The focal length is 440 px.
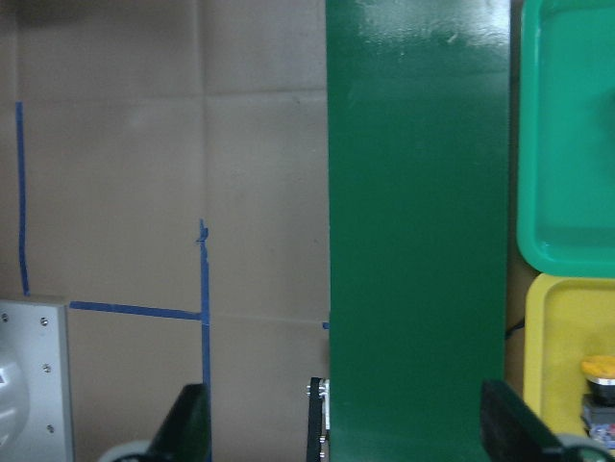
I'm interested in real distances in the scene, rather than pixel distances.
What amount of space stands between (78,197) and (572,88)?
544 millimetres

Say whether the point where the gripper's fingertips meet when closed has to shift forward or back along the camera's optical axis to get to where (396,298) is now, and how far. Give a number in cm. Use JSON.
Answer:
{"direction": "forward", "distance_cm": 22.5}

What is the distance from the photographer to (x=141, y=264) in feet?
1.719

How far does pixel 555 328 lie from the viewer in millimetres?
421

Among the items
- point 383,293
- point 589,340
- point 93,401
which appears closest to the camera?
point 383,293

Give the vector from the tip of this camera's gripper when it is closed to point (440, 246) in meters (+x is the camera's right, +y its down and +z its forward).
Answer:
(0.096, -0.044, 0.213)

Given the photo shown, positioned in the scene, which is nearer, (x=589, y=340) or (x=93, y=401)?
(x=589, y=340)

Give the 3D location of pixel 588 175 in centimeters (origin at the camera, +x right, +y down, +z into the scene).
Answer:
(25.1, -4.8, 40.3)

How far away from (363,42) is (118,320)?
42.0 cm

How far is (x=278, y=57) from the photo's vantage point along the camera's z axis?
18.29 inches

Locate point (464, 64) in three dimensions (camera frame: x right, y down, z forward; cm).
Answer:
(12.2, -13.1, 35.6)

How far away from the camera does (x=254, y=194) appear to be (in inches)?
19.03

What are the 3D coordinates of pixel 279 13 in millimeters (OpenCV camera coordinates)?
(-35, -222, 460)

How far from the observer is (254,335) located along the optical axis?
0.497 meters

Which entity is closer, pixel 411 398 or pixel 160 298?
pixel 411 398

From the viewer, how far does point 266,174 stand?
1.568 feet

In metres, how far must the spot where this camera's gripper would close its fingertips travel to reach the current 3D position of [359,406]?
0.262

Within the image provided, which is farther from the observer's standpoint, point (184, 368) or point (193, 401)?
point (184, 368)

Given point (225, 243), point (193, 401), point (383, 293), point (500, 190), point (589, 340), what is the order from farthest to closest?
point (225, 243) > point (589, 340) > point (383, 293) > point (500, 190) > point (193, 401)

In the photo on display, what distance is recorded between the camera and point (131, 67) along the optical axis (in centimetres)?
50.6

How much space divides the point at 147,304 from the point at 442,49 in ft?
1.369

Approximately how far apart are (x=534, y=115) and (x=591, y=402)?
0.870ft

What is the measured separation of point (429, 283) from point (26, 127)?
1.685ft

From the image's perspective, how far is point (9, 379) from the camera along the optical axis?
0.556 meters

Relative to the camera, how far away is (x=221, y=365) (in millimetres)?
510

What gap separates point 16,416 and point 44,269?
18.8cm

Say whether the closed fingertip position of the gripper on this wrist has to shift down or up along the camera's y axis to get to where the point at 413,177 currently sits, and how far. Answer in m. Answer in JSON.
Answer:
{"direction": "up", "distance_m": 0.102}
